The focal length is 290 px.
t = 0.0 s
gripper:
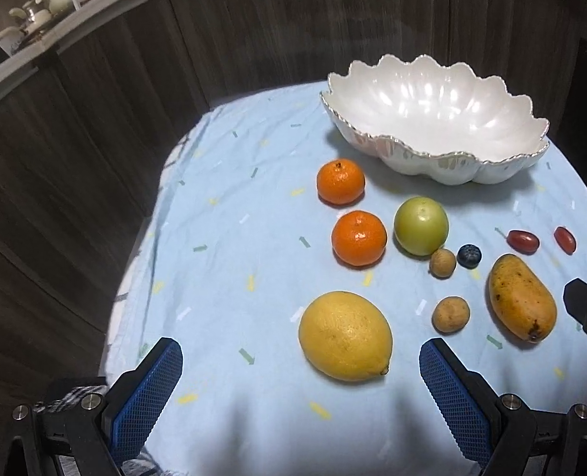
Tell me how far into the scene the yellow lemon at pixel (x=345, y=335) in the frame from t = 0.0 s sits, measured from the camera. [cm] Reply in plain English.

15.7 centimetres or so.

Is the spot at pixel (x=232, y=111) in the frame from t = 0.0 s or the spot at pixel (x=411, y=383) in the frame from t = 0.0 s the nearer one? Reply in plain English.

It looks like the spot at pixel (x=411, y=383) in the frame from t = 0.0 s is nearer.

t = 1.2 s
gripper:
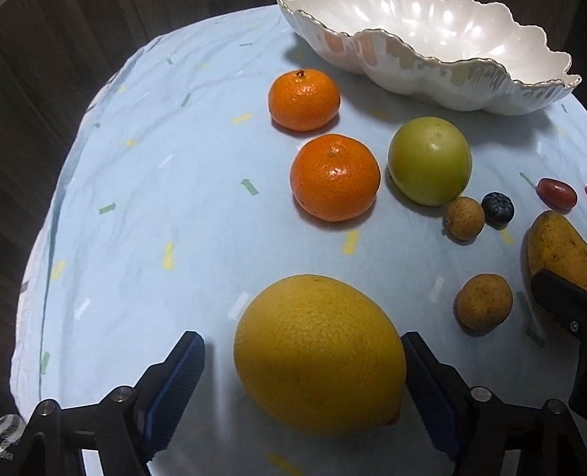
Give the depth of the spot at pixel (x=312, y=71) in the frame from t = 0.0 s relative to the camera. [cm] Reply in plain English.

About 59.8 centimetres from the camera.

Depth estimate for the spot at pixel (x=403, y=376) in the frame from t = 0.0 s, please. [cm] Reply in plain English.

The spot at pixel (x=403, y=376) in the frame from t = 0.0 s sits about 17.6 centimetres away.

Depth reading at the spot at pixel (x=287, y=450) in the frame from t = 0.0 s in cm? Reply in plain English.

Its depth is about 15.7 centimetres.

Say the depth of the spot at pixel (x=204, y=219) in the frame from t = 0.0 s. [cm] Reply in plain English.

Looks like 30.5 centimetres.

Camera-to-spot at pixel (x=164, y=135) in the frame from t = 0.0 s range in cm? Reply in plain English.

The depth is 72.0 centimetres.

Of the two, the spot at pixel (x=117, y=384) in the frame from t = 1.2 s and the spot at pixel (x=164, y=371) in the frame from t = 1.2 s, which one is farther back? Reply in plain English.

The spot at pixel (x=117, y=384) in the frame from t = 1.2 s is farther.

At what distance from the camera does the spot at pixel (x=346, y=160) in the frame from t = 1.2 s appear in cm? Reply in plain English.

I'd estimate 13.4 centimetres.

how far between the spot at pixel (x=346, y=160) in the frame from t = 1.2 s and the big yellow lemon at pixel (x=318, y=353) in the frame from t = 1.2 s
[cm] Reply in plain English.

Straight line: 9.2 centimetres.

